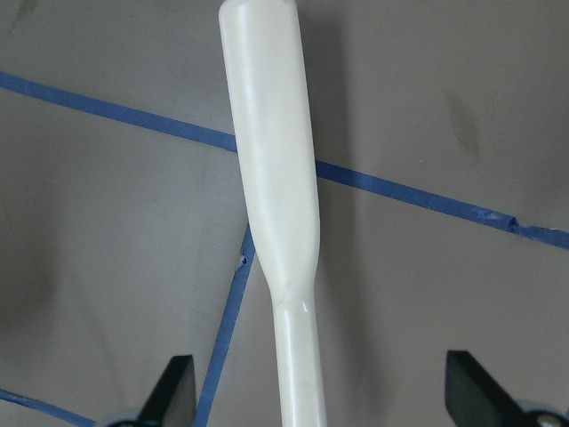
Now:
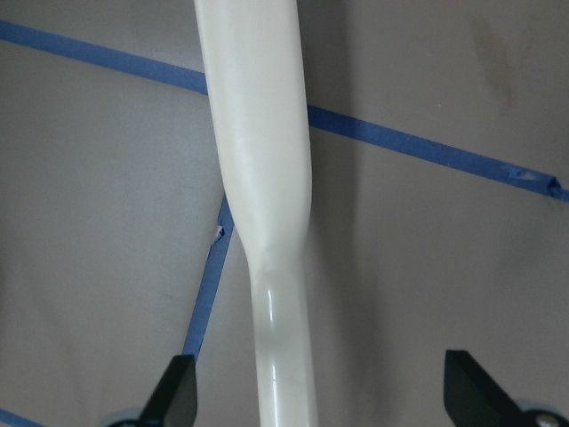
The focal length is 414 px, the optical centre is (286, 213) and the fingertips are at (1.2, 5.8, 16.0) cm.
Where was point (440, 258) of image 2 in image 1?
[424, 281]
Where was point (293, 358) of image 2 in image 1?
[307, 367]
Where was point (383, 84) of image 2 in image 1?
[376, 144]
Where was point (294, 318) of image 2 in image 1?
[307, 338]
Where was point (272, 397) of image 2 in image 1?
[290, 399]
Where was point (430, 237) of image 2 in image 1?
[415, 265]
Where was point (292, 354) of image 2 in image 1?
[306, 364]
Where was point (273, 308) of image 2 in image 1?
[290, 330]
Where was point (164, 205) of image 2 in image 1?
[196, 239]
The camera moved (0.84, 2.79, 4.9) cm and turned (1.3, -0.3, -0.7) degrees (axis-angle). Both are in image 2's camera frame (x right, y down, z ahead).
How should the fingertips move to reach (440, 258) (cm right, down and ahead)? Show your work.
Match in image 1: (424, 281)
Lens distortion: small
Corrected for the turn = (424, 281) rotated by (-1.3, 0.3, 0.7) degrees = (426, 293)
Disparity in y = 293 - 258 = 35 px
Pixels from centre = 293 - 213 = 80 px
Depth = (focal length * move down - pixels from centre * move ahead) / disparity = (414 * 2.79 - 80 * 4.9) / 35 = (1155.06 - 392) / 35 = 763.06 / 35 = 21.8 cm
Right of the camera = (x - centre x) * depth / focal length = (440 - 286) * 21.8 / 414 = 8.1 cm
Down from the camera = (y - centre y) * depth / focal length = (258 - 213) * 21.8 / 414 = 2.4 cm
Offset = (right, down, depth) - fingertips = (8.1, 2.4, 21.8) - (1.2, 5.8, 16.0) = (6.9, -3.4, 5.8) cm
If I closed now, would that point be between the fingertips? no
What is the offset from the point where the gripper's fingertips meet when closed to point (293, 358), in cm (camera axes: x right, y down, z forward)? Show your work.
Match in image 1: (307, 367)
Lens distortion: small
Corrected for the turn = (307, 367) rotated by (-1.3, 0.3, 0.7) degrees = (307, 378)
Disparity in y = 378 - 358 = 20 px
Pixels from centre = 378 - 213 = 165 px
Depth = (focal length * move down - pixels from centre * move ahead) / disparity = (414 * 2.79 - 165 * 4.9) / 20 = (1155.06 - 808.5) / 20 = 346.56 / 20 = 17.3 cm
Right of the camera = (x - centre x) * depth / focal length = (293 - 286) * 17.3 / 414 = 0.3 cm
Down from the camera = (y - centre y) * depth / focal length = (358 - 213) * 17.3 / 414 = 6.1 cm
Offset = (right, down, depth) - fingertips = (0.3, 6.1, 17.3) - (1.2, 5.8, 16.0) = (-0.9, 0.3, 1.3) cm
If I closed now, would that point be between the fingertips? no
